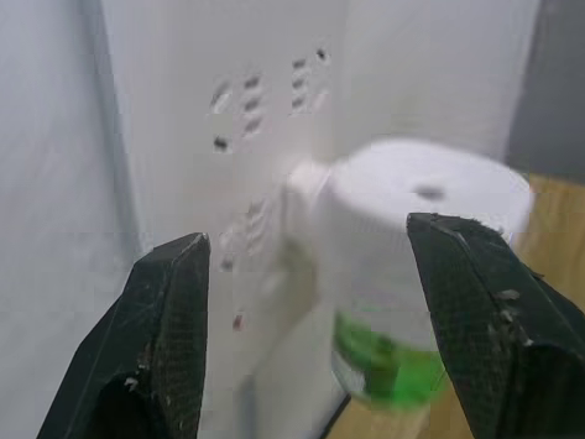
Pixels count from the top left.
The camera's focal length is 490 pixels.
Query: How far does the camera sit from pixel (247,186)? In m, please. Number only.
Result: 0.152
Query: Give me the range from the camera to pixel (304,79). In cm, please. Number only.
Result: 16.2
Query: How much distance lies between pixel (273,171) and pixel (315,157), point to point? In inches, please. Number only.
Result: 1.2
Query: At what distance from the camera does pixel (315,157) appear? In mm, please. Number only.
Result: 186
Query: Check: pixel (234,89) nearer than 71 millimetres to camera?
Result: nope
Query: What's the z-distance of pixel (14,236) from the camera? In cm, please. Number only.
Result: 11.6
